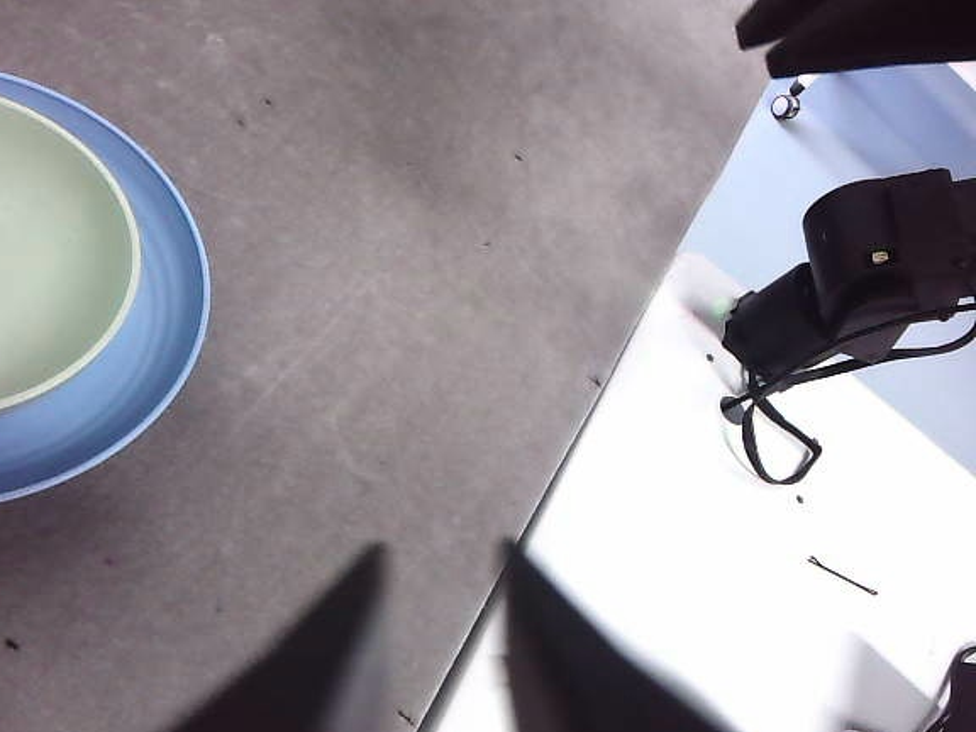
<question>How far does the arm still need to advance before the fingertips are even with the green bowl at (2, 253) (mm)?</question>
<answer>225mm</answer>
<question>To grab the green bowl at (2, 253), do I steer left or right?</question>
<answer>left</answer>
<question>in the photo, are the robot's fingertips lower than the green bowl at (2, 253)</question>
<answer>yes</answer>
